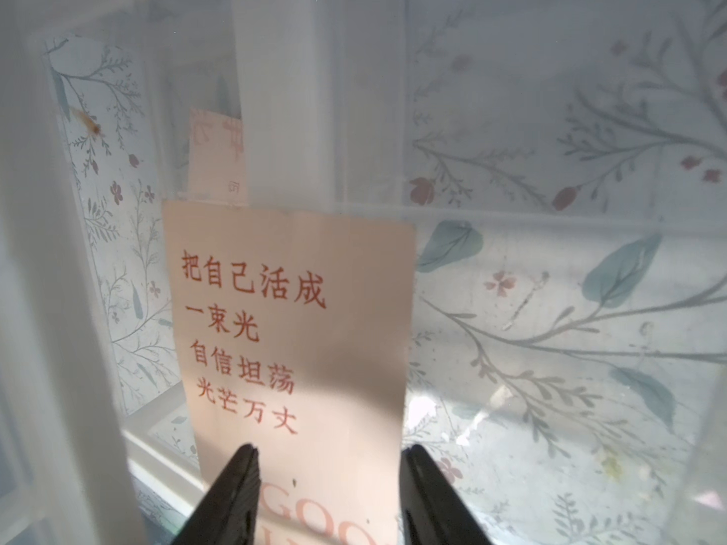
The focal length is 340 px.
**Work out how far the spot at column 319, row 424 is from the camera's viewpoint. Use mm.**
103 mm

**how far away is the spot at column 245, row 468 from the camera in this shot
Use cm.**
8.2 cm

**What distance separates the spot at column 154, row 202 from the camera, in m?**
0.230 m

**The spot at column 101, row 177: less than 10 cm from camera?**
no

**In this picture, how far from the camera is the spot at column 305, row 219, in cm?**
8.6 cm

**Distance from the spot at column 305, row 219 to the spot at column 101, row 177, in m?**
0.263 m

